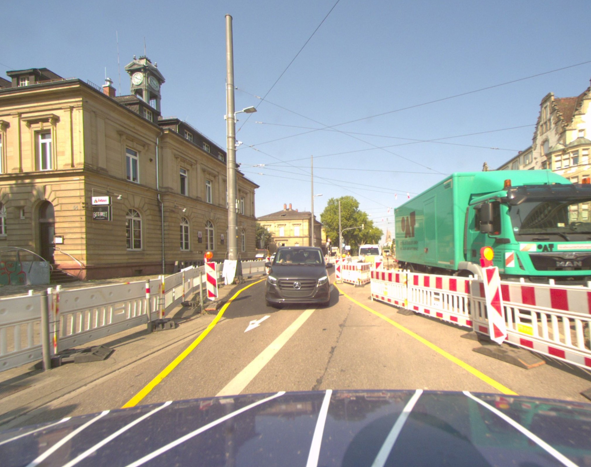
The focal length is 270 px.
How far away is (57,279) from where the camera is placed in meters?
14.7

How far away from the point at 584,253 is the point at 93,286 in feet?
59.6

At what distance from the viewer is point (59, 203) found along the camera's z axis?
16.3 m

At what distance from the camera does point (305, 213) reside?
6776 cm

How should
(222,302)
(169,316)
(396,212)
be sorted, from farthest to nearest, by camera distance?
(396,212) > (222,302) > (169,316)

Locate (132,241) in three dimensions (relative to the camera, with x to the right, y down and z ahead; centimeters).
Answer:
(-1020, 58, 1871)

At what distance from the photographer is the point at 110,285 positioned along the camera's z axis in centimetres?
1461

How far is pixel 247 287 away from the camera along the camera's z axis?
12674mm

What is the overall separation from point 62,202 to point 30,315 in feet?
49.3

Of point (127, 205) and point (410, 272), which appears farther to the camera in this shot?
point (127, 205)

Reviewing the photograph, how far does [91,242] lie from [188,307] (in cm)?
1095

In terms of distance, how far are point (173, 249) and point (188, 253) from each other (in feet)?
5.13

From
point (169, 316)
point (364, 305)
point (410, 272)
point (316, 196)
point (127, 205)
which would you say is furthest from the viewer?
point (316, 196)

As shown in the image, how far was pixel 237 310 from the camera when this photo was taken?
25.9 feet

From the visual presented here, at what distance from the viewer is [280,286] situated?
24.1 ft

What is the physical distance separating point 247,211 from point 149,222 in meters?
14.8

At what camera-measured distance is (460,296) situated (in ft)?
15.2

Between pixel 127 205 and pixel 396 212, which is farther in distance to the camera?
pixel 127 205

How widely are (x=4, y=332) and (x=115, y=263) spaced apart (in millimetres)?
14934

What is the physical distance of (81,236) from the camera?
15.7 metres

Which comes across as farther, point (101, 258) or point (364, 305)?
point (101, 258)

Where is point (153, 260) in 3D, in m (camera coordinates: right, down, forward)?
(-9.54, 1.93, 19.79)

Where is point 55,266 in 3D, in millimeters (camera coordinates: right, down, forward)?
(-12530, 1860, 15983)
